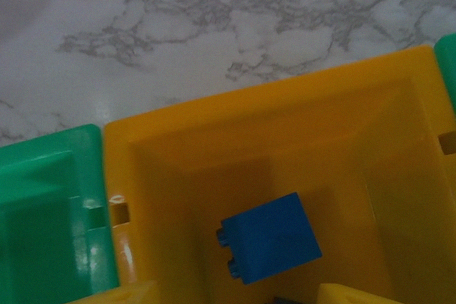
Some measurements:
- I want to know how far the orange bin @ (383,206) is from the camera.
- 6.3 inches.
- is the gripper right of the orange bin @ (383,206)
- No.
